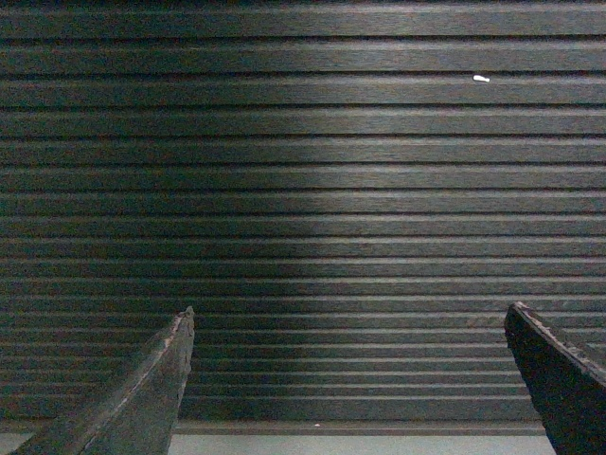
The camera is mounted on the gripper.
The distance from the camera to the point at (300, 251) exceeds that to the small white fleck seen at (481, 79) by 7.0 centimetres.
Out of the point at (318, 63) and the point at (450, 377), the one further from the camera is the point at (450, 377).
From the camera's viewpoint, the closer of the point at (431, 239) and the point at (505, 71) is the point at (505, 71).
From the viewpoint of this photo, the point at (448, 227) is 33.5 centimetres away.
